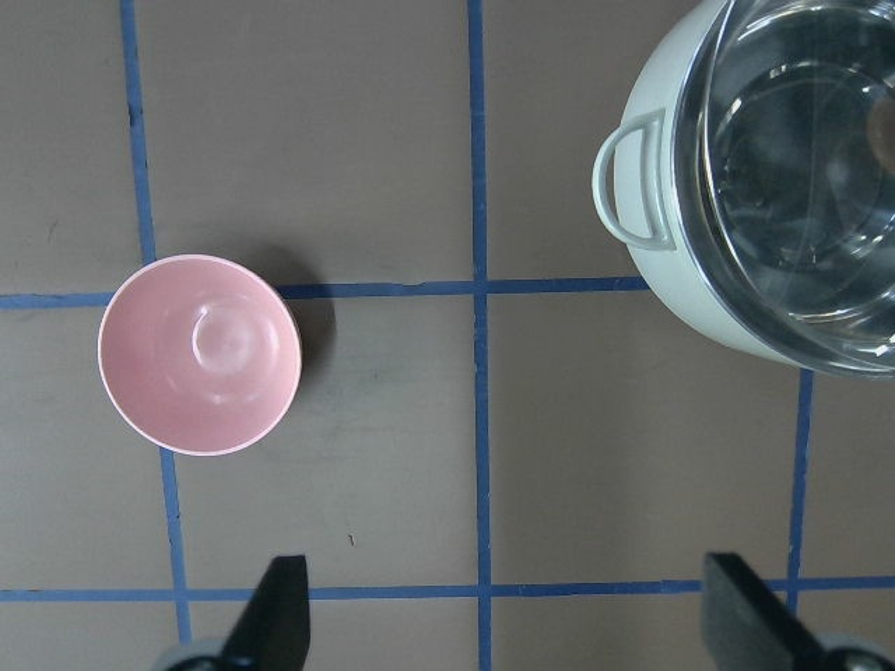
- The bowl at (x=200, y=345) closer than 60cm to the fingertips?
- Yes
